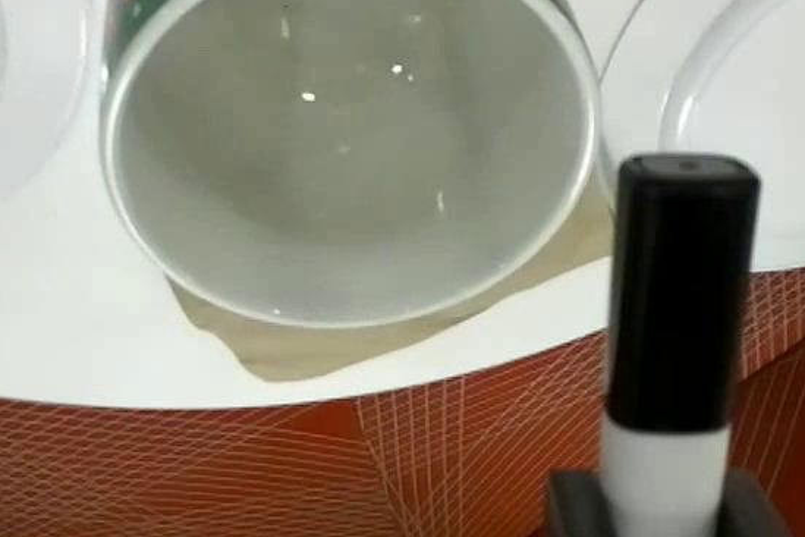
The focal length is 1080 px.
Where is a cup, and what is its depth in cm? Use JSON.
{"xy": [357, 94], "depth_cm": 33.1}
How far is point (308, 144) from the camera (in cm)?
33.0
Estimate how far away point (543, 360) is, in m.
1.03
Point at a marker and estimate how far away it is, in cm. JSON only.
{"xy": [688, 194], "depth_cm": 14.0}
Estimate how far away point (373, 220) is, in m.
0.33
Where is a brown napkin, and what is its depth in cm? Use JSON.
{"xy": [285, 351], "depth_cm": 45.9}
